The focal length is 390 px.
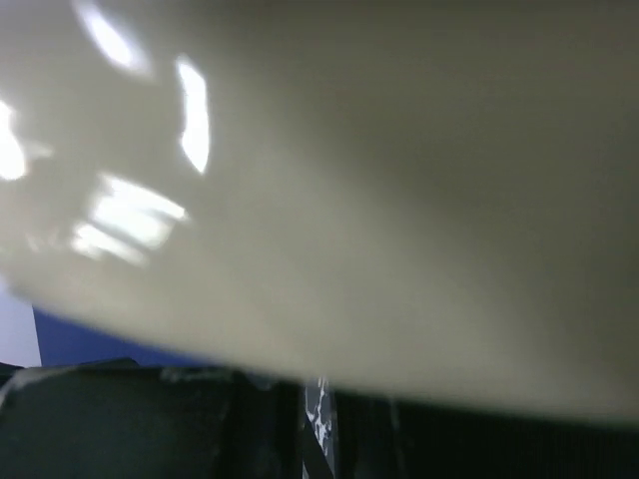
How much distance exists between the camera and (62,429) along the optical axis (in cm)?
3.1

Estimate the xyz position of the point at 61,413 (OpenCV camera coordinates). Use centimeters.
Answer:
(-2.1, 1.4, 3.2)

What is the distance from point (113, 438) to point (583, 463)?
36 millimetres

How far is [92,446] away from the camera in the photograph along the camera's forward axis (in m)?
0.030

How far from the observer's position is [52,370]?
3.5 centimetres

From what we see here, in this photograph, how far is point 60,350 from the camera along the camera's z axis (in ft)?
1.721

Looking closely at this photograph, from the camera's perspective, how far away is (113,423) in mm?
31

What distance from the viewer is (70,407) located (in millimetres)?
32

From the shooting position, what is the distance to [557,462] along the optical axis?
1.13 inches

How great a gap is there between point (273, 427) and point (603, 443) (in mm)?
41

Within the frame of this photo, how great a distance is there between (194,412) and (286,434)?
0.130 feet

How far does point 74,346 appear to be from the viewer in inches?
20.84

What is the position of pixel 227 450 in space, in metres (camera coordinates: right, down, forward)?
(-0.011, 0.023, 0.043)

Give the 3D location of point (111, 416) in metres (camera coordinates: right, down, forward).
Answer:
(-0.017, 0.014, 0.031)

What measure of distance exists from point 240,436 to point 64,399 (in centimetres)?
2.3

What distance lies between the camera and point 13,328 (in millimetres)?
544
